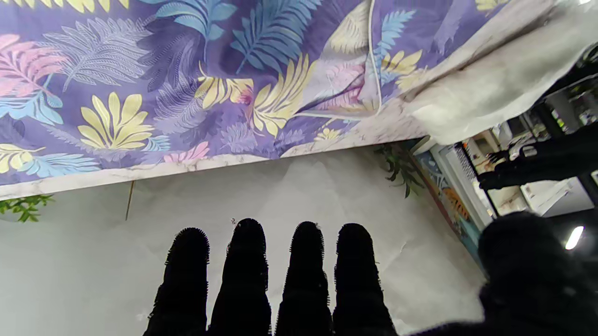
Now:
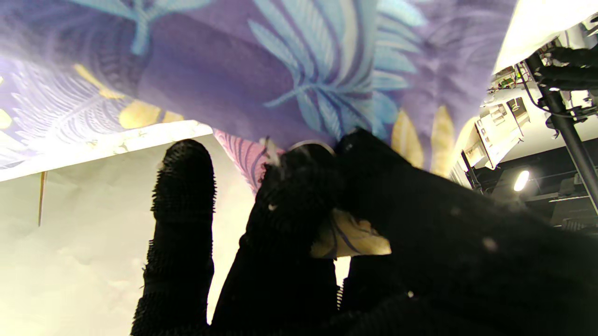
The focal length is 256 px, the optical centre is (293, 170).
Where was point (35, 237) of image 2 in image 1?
[122, 228]
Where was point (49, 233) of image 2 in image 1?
[132, 226]
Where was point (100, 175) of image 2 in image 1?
[170, 187]
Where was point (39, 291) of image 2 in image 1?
[120, 267]
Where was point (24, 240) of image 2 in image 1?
[116, 229]
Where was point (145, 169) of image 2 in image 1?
[201, 186]
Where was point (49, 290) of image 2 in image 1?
[127, 267]
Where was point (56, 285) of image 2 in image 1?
[132, 265]
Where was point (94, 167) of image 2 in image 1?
[166, 181]
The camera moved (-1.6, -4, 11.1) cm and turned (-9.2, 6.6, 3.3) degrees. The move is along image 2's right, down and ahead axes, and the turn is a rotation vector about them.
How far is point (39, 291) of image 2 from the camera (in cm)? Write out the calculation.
In image 1: (120, 267)
Lens distortion: too large to triangulate
Depth by eye: about 33.7 cm
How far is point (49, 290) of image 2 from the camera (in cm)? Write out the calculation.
In image 1: (127, 267)
Lens distortion: small
Corrected for the turn = (127, 267) rotated by (9.2, -6.6, -3.3) degrees = (97, 239)
Shift in y = 239 - 290 = -51 px
Pixels from centre = 239 - 170 = 69 px
Depth = (focal length * move down - pixels from centre * move ahead) / shift = (256 * (-4) - 69 * 11.1) / (-51) = (-1024 - 765.9) / (-51) = -1789.9 / (-51) = 35.1 cm
